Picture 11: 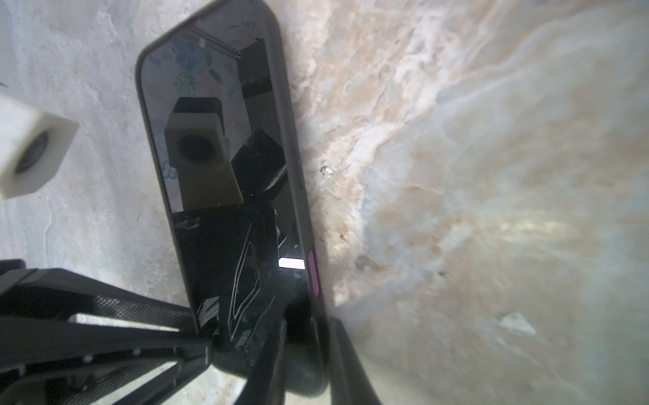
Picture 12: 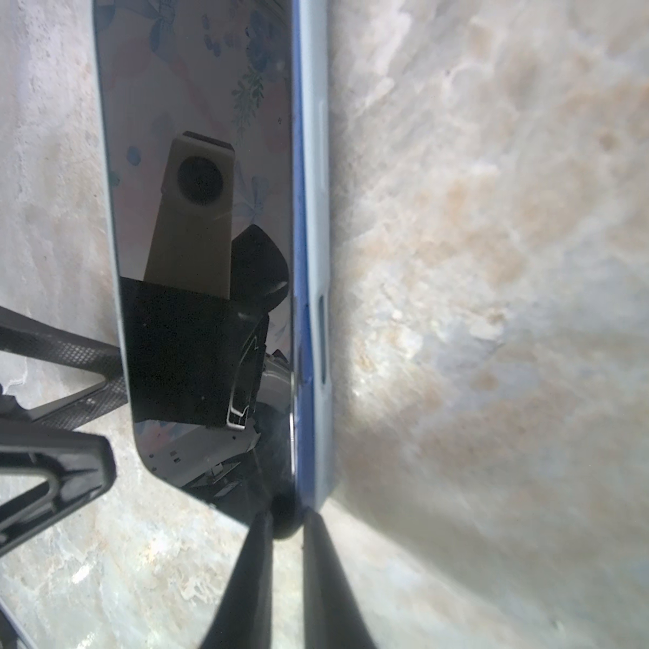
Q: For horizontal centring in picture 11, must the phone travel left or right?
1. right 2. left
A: 1.
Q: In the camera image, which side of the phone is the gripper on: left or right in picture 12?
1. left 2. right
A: 2.
